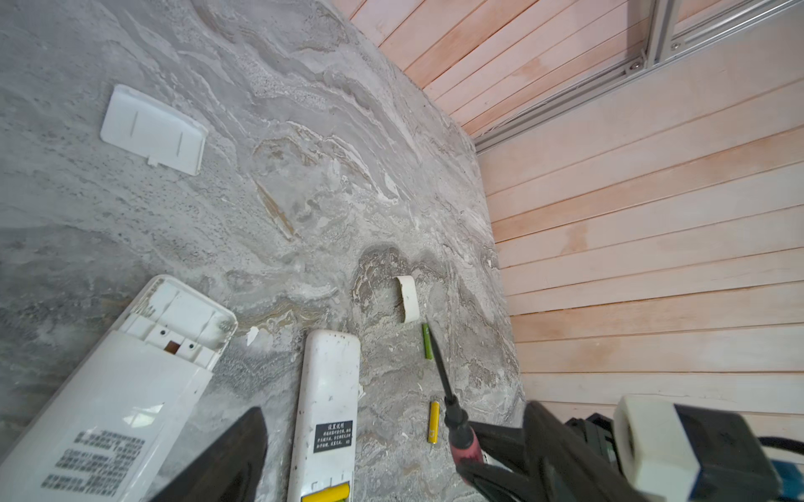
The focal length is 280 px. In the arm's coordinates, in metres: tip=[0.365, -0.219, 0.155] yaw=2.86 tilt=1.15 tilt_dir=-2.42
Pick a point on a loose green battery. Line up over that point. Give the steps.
Loose green battery: pixel (427, 341)
Spot straight below the gripper: (213, 409)
Offset right in the picture ≈ 0.243 m
Offset up in the picture ≈ 0.065 m
Picture right, in the arm's axes = (cos(yaw), sin(yaw)) = (cos(2.86), sin(2.86)) = (-0.961, 0.278)
Picture up, in the arm's axes = (-sin(yaw), cos(yaw)) = (-0.278, -0.961)
Move = offset right * picture right + offset up * picture up = 0.243 * (-0.961, 0.278) + 0.065 * (-0.278, -0.961) = (-0.252, 0.005) m
Target = tip + move = (0.365, -0.219) + (-0.252, 0.005) = (0.113, -0.214) m
Length of the move = sqrt((-0.252)^2 + 0.005^2) = 0.252 m
Lined up before moving (within 0.02 m)? 0.252 >= 0.02, so no
